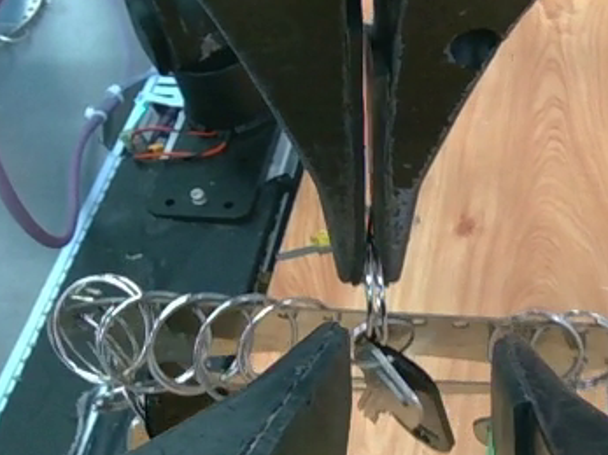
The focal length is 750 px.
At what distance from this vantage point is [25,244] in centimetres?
53.1

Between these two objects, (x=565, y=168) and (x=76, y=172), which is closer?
(x=565, y=168)

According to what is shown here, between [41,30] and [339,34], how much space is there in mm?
636

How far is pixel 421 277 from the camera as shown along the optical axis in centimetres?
45.5

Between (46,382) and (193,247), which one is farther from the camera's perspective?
(193,247)

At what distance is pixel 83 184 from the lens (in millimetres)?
559

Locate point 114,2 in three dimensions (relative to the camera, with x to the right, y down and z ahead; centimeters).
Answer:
(-15.6, -19.2, 69.0)

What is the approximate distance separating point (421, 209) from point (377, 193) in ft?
1.161

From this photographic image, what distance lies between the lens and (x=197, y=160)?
1.790ft

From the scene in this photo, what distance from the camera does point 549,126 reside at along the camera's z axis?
510mm

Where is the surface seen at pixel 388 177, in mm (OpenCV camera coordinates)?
(15, -9, 135)

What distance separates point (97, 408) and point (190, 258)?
115 millimetres

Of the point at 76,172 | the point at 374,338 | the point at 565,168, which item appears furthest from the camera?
the point at 76,172

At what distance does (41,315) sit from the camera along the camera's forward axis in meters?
0.490

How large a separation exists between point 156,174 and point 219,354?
390 mm

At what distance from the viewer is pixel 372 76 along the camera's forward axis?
11.8cm

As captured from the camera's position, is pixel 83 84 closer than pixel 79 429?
No

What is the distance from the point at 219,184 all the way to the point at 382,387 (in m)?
0.365

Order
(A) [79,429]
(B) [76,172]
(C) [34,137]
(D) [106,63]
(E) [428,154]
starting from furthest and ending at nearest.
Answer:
(D) [106,63] > (C) [34,137] > (B) [76,172] > (A) [79,429] > (E) [428,154]

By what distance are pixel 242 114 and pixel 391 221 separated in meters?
0.403

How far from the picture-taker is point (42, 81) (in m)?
0.638

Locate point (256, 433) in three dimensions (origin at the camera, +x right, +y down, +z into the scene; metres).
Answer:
(-0.005, 0.025, 0.094)

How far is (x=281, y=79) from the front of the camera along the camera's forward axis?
0.112m
